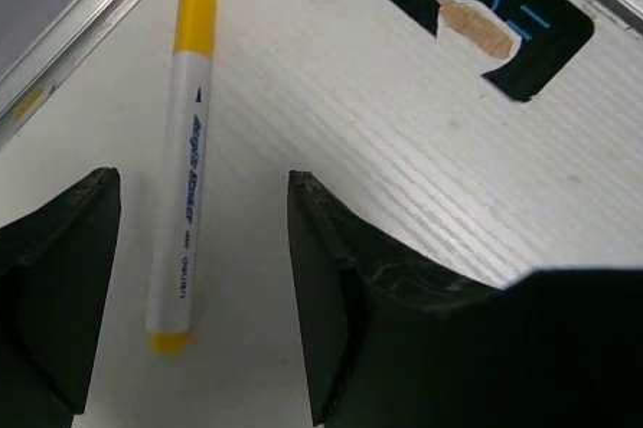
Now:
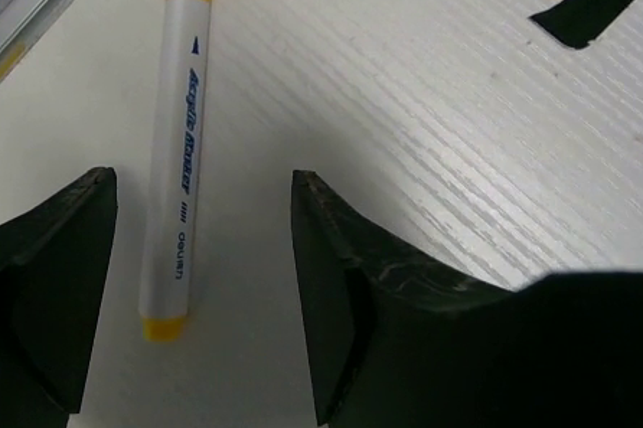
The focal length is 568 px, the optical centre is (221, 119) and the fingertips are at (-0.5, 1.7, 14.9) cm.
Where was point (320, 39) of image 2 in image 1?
[306, 91]
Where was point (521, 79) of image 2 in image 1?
[476, 127]
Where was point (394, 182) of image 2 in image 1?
[369, 214]
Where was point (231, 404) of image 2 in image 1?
[230, 410]
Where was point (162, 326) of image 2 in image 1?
[166, 339]
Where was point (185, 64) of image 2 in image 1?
[189, 111]
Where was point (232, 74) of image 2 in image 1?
[230, 120]
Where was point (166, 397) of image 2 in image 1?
[170, 405]
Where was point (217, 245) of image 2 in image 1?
[217, 268]
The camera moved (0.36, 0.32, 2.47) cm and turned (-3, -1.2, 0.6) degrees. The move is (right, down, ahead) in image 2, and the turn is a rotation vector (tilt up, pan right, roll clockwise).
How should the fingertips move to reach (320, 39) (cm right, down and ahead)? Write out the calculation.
In image 1: (306, 91)
Lens distortion: small
With the camera's turn undone = (306, 91) rotated by (3, 1.2, -0.6) degrees = (318, 60)
Parallax in y = 60 - 39 = 21 px
Pixels from centre = 60 - 119 = -59 px
Depth = (focal length * move down - pixels from centre * move ahead) / parallax = (568 * 0.32 - (-59) * 2.47) / 21 = (181.76 - (-145.73)) / 21 = 327.49 / 21 = 15.6 cm
Right of the camera = (x - centre x) * depth / focal length = (320 - 221) * 15.6 / 568 = 2.7 cm
Down from the camera = (y - centre y) * depth / focal length = (39 - 119) * 15.6 / 568 = -2.2 cm
From the fingertips = (right, down, depth) - fingertips = (2.7, -2.2, 15.6) - (-0.5, 1.7, 14.9) = (3.2, -3.9, 0.7) cm
Between the fingers? no
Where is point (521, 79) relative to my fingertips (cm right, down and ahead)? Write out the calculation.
In image 1: (476, 127)
Lens distortion: small
With the camera's turn undone = (476, 127) rotated by (3, 1.2, -0.6) degrees = (491, 94)
Parallax in x = 491 - 521 = -30 px
Pixels from centre = 491 - 221 = 270 px
Depth = (focal length * move right - pixels from centre * move ahead) / parallax = (568 * 0.36 - 270 * 2.47) / (-30) = (204.48 - 666.9) / (-30) = -462.42 / (-30) = 15.4 cm
Right of the camera = (x - centre x) * depth / focal length = (521 - 221) * 15.4 / 568 = 8.1 cm
Down from the camera = (y - centre y) * depth / focal length = (79 - 119) * 15.4 / 568 = -1.1 cm
From the fingertips = (right, down, depth) - fingertips = (8.1, -1.1, 15.4) - (-0.5, 1.7, 14.9) = (8.6, -2.8, 0.5) cm
Between the fingers? no
